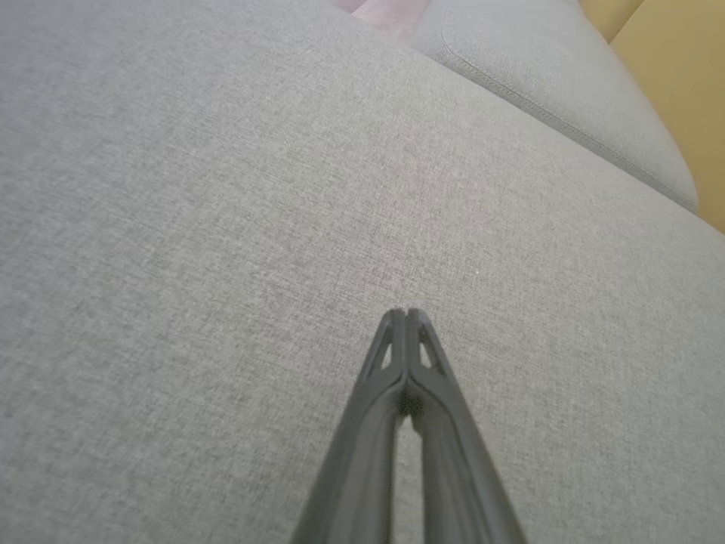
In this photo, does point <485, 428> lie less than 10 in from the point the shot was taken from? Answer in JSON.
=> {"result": true}
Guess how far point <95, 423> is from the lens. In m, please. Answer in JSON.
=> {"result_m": 0.110}
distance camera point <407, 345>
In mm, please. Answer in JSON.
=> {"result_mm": 86}
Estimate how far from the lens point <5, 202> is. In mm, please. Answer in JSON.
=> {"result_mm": 137}
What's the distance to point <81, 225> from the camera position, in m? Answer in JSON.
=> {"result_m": 0.139}
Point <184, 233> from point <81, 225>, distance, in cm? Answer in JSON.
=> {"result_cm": 3.3}
